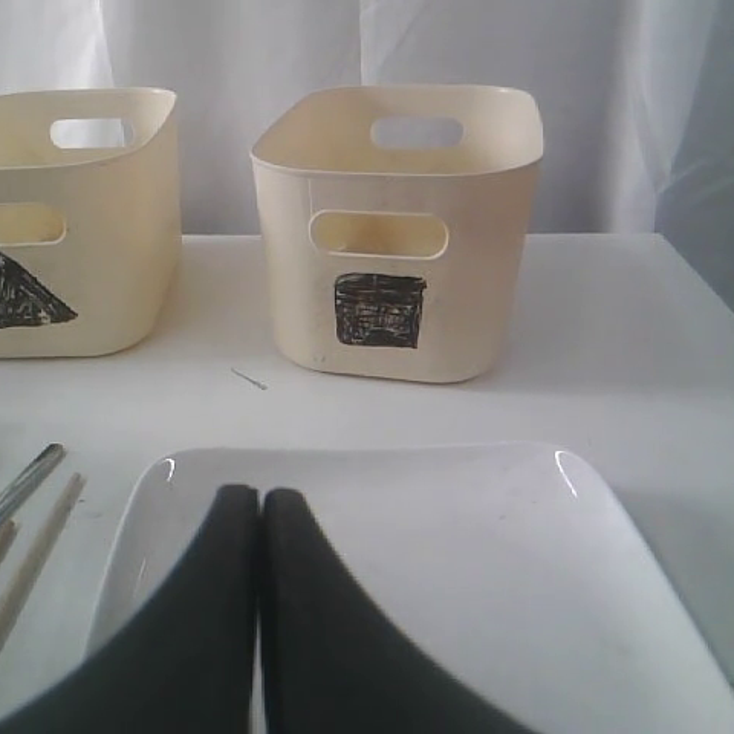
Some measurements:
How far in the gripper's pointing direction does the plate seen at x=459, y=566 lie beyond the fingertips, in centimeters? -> Estimated 20.4 cm.
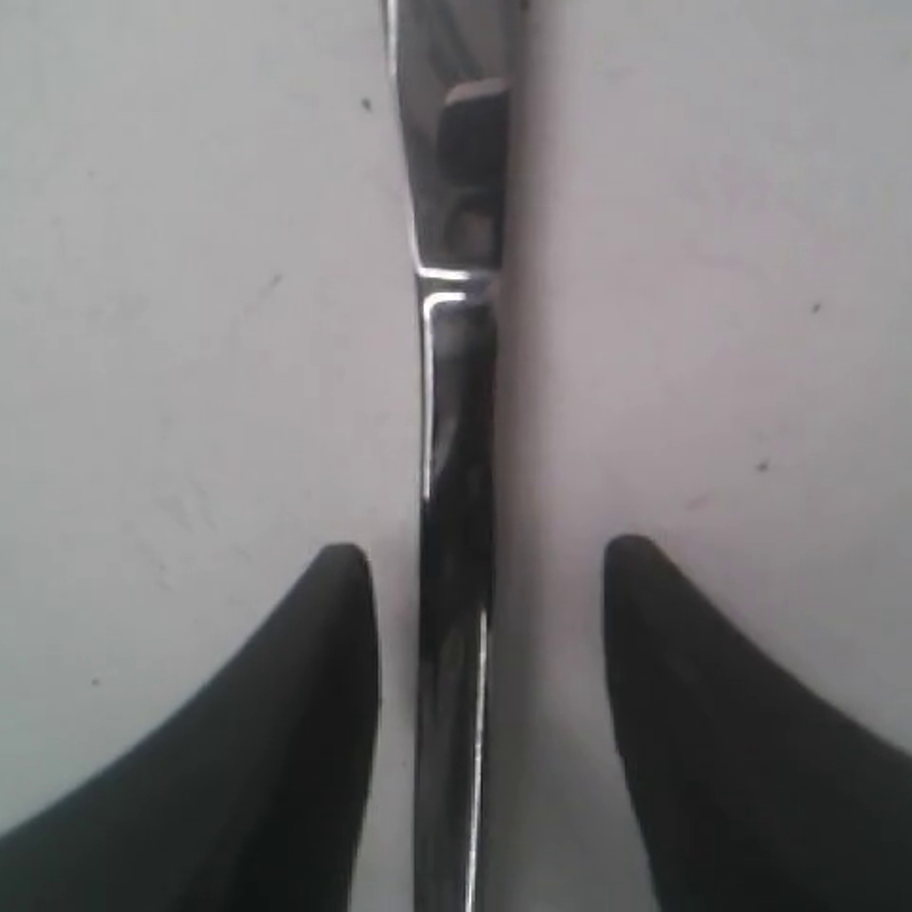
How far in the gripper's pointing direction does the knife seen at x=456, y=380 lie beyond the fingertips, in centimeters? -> Estimated 1.3 cm.
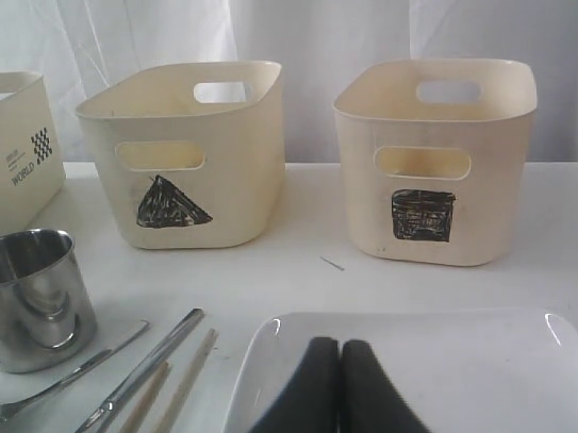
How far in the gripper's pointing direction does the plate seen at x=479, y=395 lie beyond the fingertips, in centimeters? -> Estimated 20.3 cm.
